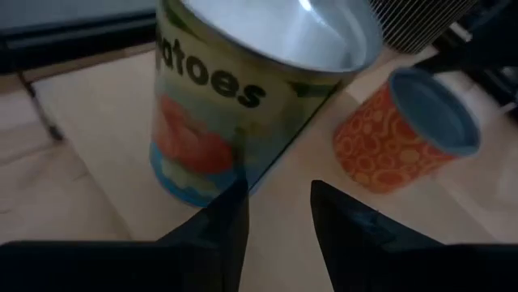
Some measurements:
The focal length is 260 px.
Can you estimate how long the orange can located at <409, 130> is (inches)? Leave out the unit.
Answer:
3.2
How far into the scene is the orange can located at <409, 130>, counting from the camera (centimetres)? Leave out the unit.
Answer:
13.7
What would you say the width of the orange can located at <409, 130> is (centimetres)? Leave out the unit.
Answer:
5.5
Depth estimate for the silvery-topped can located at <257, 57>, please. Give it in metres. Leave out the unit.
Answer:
0.061
